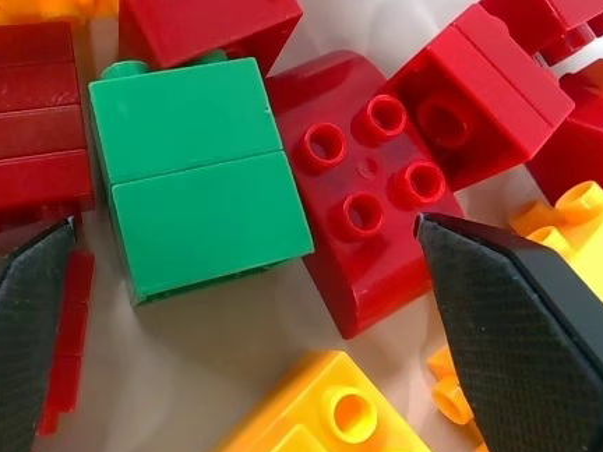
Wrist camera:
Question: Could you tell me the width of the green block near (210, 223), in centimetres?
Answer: 1.8 cm

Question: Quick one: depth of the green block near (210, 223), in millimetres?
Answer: 90 mm

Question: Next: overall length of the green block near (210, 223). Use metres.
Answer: 0.030 m

